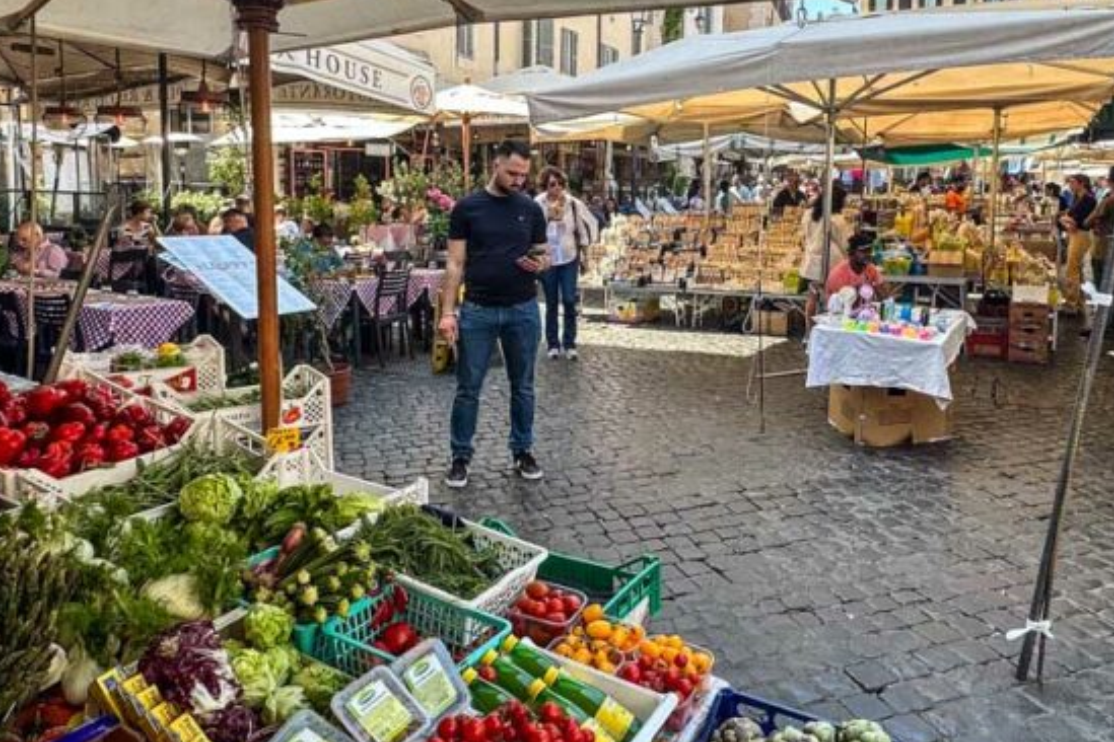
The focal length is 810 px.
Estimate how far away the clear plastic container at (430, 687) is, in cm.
231.6
